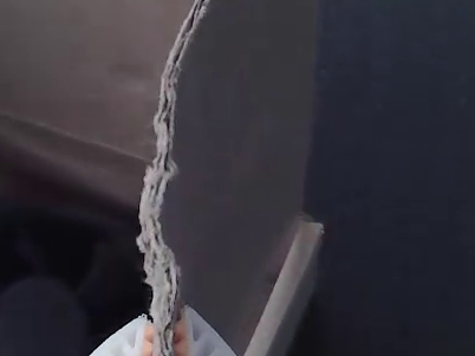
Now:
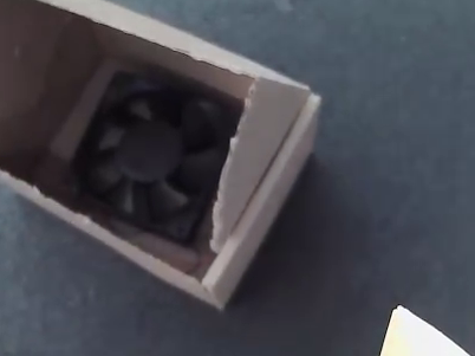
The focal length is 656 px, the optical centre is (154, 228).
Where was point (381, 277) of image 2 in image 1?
out of view
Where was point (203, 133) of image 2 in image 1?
[121, 292]
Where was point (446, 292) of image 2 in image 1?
out of view
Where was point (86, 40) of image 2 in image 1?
out of view
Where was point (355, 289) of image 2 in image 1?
out of view
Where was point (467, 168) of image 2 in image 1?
out of view
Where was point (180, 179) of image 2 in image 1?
out of view
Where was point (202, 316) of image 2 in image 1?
out of view
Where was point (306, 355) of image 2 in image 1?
out of view
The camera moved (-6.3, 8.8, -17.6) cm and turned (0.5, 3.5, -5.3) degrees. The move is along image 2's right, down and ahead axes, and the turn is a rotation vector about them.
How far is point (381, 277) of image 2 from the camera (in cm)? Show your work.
Match in image 1: out of view, so can't triangulate
Estimated depth ≈ 40.8 cm
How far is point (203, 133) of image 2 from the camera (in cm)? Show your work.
Match in image 1: (121, 292)
Lens distortion: small
Corrected for the turn = (121, 292) rotated by (-0.5, -3.5, 5.3) degrees = (75, 293)
Disparity in y = 293 - 133 = 160 px
Pixels from centre = 293 - 228 = 65 px
Depth = (focal length · move down - pixels from centre · move ahead) / disparity = (656 · 8.8 - 65 · (-17.6)) / 160 = (5772.8 - (-1144)) / 160 = 6916.8 / 160 = 43.2 cm
